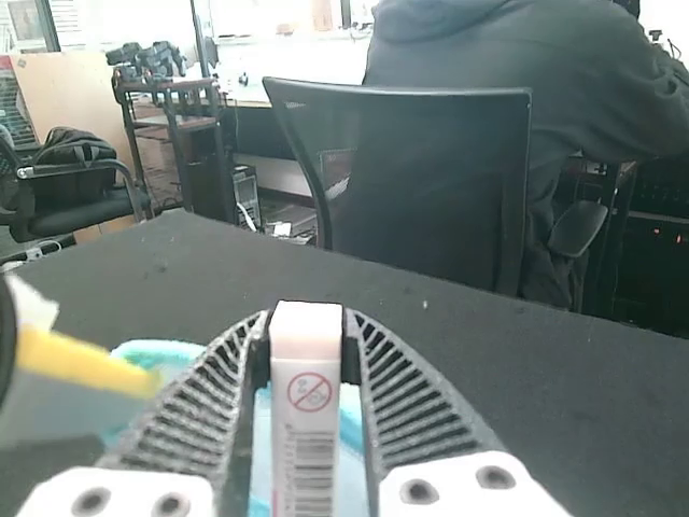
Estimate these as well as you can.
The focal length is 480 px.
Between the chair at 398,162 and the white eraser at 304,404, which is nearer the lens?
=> the white eraser
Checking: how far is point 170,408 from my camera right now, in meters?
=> 0.091 meters
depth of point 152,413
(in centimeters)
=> 8.9 centimeters
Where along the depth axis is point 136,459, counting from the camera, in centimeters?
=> 8.0 centimeters
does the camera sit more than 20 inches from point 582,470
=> no
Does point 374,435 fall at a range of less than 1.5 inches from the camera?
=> no
